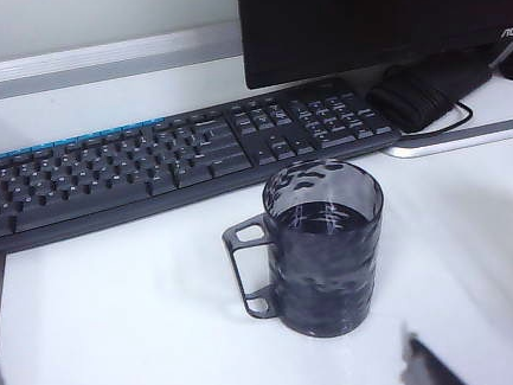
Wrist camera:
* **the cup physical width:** 0.096 metres.
